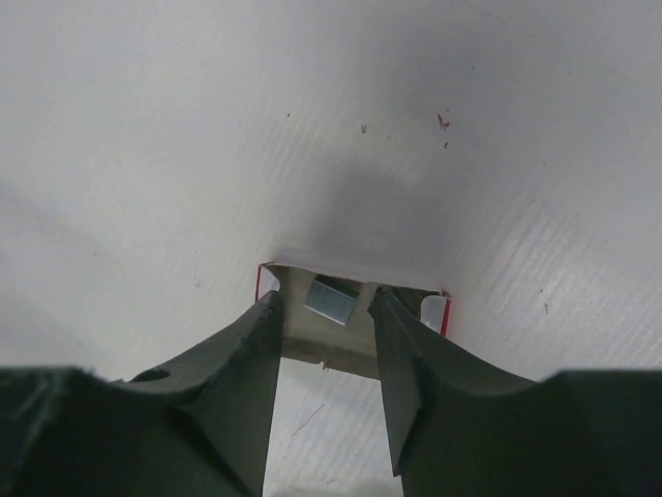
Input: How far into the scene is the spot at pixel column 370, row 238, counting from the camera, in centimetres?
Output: approximately 15 cm
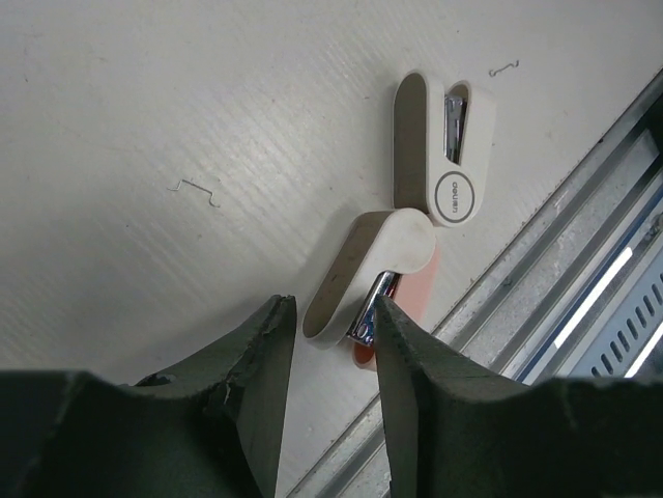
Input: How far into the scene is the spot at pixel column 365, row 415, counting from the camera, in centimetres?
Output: approximately 19 cm
